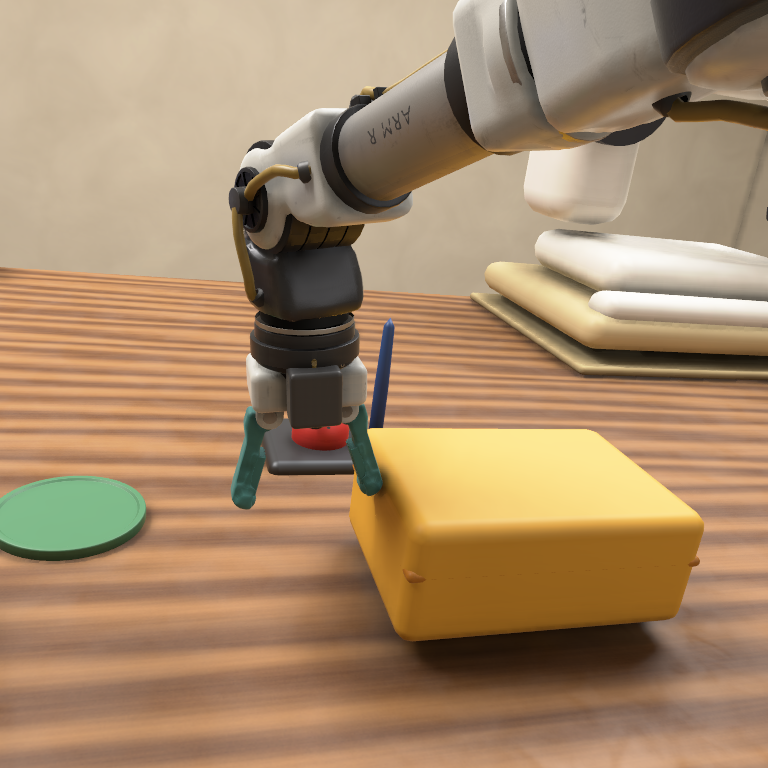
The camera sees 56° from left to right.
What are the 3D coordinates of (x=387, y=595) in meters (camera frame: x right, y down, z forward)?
(0.002, 0.143, 0.488)

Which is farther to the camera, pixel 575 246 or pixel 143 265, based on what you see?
pixel 143 265

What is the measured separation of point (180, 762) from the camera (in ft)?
1.266

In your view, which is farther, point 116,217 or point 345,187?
point 116,217

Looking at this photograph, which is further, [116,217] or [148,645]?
[116,217]

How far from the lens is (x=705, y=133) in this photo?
3.814m

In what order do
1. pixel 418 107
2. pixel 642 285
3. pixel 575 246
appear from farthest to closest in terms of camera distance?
pixel 575 246 > pixel 642 285 > pixel 418 107

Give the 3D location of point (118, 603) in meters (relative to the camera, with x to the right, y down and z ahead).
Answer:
(-0.184, 0.152, 0.499)

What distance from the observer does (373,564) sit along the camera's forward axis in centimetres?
52.3

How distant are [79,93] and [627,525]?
3176mm

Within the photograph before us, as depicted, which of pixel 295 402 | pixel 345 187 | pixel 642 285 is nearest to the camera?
pixel 345 187

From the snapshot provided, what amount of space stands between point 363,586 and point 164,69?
9.999ft

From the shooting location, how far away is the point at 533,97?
0.798 feet

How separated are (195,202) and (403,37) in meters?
1.199

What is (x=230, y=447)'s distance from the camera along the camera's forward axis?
746 mm

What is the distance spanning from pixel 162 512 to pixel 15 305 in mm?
670

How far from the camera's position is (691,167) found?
12.679 feet

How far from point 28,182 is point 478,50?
3.295 metres

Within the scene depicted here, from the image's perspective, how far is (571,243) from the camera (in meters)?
1.334

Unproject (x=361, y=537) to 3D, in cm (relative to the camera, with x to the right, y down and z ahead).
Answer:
(-1.7, 11.8, 55.6)

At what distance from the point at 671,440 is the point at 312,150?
2.349ft

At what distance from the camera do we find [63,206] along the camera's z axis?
10.300 ft

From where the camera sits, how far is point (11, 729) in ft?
1.287
